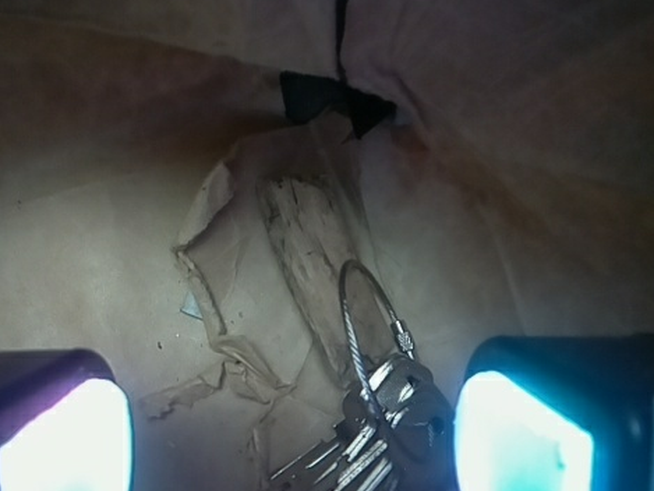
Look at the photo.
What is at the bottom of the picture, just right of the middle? A bunch of keys
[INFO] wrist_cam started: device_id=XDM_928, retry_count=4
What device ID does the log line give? The device ID in the log line is XDM_928.
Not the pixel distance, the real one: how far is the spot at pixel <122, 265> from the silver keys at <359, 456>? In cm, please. 8.4 centimetres
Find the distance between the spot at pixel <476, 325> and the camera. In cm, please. 13.5 centimetres
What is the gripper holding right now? Nothing that can be seen
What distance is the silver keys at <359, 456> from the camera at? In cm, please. 12.5 centimetres
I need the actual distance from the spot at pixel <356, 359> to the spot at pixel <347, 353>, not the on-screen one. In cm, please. 0.3 centimetres
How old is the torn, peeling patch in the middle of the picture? Can't tell from the photo
